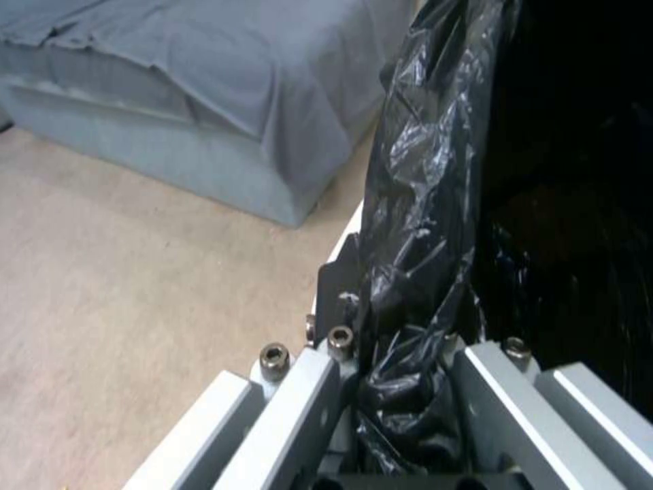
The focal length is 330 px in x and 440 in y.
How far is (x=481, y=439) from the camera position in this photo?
0.293ft

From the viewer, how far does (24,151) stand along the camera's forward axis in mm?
1167

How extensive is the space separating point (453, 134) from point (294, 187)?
55.5cm

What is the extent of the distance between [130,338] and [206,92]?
0.370 m

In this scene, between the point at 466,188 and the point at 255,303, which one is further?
the point at 255,303

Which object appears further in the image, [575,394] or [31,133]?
[31,133]

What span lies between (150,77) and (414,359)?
75.8cm

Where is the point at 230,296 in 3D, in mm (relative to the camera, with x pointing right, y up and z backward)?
(-185, -66, -639)

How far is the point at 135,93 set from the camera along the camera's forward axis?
730mm

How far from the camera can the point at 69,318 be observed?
66.9 centimetres

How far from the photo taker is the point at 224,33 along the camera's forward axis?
2.068 ft

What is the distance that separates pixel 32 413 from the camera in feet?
1.820

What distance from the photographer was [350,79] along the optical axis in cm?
66.5

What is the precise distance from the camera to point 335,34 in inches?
23.99

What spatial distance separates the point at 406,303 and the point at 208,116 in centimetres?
64.6

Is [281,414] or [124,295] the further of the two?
[124,295]

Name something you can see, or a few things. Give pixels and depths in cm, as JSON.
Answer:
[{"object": "black bag", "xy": [415, 224], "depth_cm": 10.0}]

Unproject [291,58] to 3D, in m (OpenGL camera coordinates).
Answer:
(-0.059, 0.240, -0.553)
